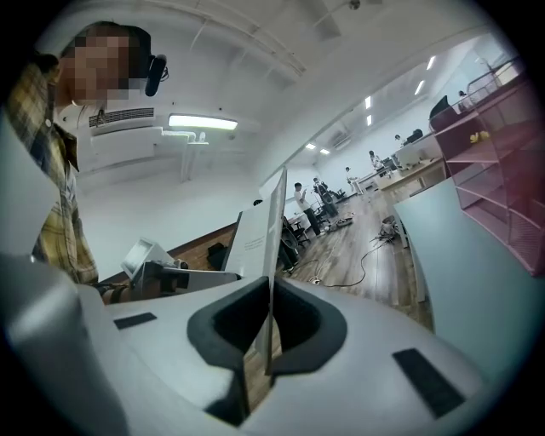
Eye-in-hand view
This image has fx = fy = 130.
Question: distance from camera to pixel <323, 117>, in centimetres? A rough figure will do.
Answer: 214

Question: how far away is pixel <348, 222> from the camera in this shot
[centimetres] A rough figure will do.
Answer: 289

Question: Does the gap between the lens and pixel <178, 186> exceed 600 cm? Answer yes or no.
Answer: no

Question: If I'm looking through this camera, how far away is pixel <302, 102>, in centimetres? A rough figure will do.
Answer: 225

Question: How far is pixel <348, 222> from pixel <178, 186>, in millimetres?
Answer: 4045

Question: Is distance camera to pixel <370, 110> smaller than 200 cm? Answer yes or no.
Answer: no

